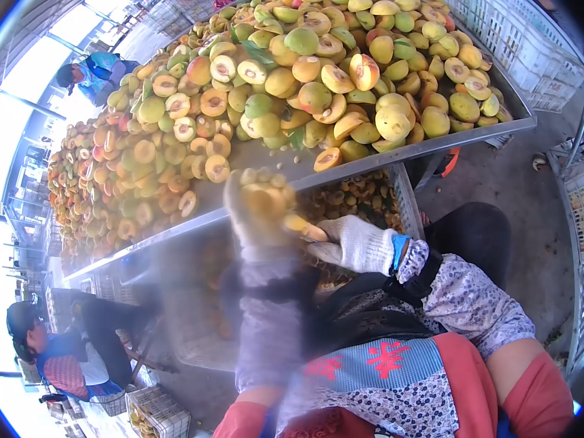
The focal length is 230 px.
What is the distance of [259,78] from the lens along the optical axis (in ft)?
1.154

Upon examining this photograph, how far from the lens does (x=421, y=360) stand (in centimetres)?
17.0

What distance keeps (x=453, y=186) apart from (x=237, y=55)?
71.8 centimetres

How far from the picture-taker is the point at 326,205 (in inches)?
25.39

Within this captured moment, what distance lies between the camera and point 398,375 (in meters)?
0.166

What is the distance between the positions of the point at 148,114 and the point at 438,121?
1.834ft

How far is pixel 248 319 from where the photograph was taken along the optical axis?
289 millimetres

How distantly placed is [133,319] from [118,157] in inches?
49.65

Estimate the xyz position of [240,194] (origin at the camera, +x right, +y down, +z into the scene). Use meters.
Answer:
(-0.070, -0.033, 0.297)

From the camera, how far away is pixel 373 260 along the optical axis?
0.268 m

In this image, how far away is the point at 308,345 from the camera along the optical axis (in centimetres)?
28.0

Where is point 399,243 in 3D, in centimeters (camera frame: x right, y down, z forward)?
(13.7, 3.1, 26.3)

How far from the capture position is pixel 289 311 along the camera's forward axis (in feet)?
0.954

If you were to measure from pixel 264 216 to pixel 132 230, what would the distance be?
1.494 feet

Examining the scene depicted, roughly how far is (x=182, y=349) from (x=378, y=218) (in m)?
0.810

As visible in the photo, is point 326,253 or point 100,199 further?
point 100,199

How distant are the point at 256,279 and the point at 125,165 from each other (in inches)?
18.51

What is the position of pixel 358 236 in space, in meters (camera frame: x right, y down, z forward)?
(0.087, 0.023, 0.281)

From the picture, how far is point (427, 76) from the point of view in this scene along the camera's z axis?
11.94 inches
